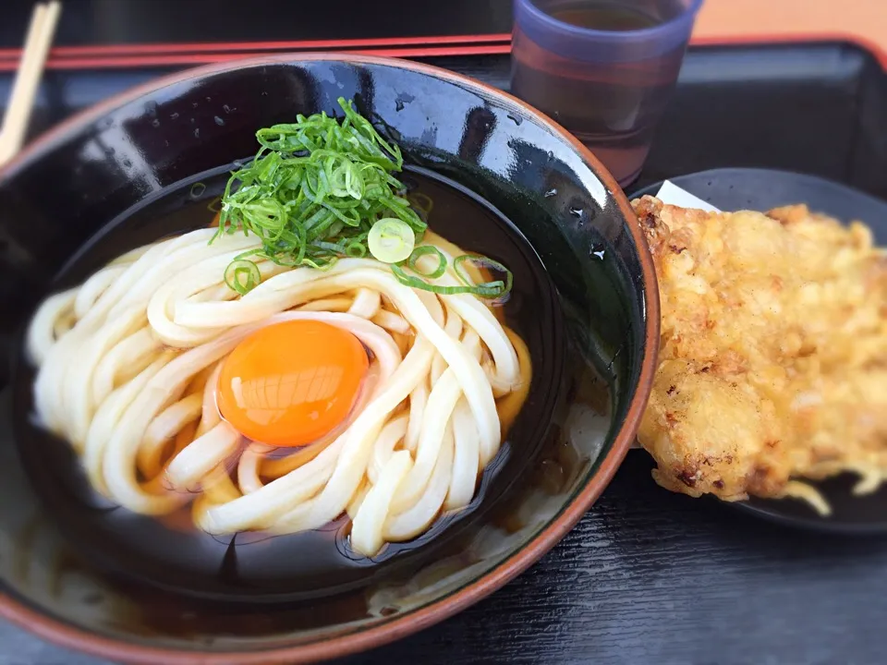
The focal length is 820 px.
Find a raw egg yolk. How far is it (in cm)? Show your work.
Position in the image: (292, 381)
Edges: (220, 411), (366, 352)
Span in pixels = √((366 - 220)² + (411 - 352)²) = 157 px
Physical span ≈ 4.2 cm
Distance = focal length · physical span / span in pixels = 820 · 4.2 / 157 = 21.9 cm
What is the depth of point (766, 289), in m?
0.251
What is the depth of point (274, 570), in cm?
20.1
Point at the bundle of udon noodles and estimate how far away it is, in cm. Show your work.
Position in the image: (231, 480)
Edges: (35, 362), (512, 414)
Span in pixels = √((512 - 35)² + (414 - 362)²) = 480 px
Physical span ≈ 13.0 cm
Distance = focal length · physical span / span in pixels = 820 · 13.0 / 480 = 22.2 cm
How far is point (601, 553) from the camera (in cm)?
22.0
